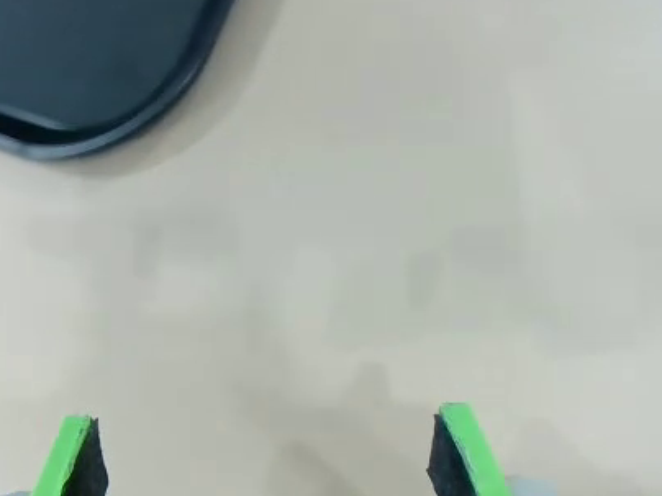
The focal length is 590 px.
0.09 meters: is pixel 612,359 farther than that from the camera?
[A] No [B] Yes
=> B
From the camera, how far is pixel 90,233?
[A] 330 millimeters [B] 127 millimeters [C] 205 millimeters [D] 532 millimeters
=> C
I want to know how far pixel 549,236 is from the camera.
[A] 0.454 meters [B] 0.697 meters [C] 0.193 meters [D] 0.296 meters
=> C
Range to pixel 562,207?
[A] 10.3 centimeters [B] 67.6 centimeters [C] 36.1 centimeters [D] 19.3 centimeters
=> D
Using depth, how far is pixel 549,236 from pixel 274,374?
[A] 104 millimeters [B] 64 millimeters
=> A
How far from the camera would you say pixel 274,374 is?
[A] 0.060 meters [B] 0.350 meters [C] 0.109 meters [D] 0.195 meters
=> D
